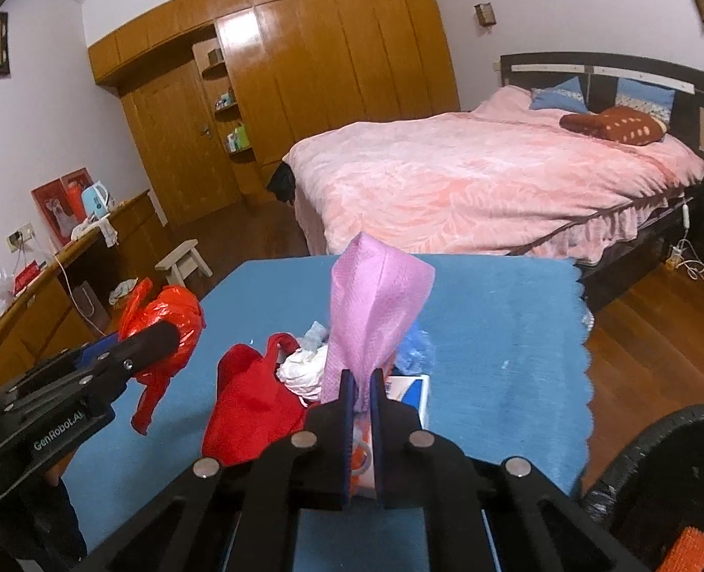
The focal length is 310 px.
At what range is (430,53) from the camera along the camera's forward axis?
261.0cm

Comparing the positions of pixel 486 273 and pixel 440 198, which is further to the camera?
pixel 440 198

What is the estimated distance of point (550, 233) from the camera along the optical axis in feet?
2.019

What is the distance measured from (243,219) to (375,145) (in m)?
1.932

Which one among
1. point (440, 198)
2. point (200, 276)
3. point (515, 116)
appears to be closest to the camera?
point (440, 198)

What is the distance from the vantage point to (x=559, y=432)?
196 mm

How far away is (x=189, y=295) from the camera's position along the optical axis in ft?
0.559

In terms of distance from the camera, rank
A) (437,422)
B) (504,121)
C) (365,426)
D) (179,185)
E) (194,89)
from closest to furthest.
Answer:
(365,426) < (437,422) < (504,121) < (194,89) < (179,185)

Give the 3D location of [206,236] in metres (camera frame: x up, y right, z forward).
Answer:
(0.485, -1.379, 2.716)

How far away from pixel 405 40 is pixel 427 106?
806 mm

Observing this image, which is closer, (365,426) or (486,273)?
(365,426)

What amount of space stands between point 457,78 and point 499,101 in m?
1.290

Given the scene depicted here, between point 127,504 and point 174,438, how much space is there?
0.352 feet

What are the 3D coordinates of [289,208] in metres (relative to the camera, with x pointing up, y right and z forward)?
(0.691, -0.548, 2.672)

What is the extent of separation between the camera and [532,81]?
1799mm

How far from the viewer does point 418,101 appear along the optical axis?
2888mm

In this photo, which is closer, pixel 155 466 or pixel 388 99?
pixel 155 466

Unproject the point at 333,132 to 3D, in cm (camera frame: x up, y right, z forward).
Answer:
(94.4, -12.0, 175.9)

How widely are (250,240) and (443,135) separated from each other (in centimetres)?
158.4

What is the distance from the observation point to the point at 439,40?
253.8cm

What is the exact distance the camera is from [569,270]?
13.92 inches

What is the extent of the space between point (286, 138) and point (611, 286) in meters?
2.869

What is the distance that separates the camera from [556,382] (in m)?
0.235
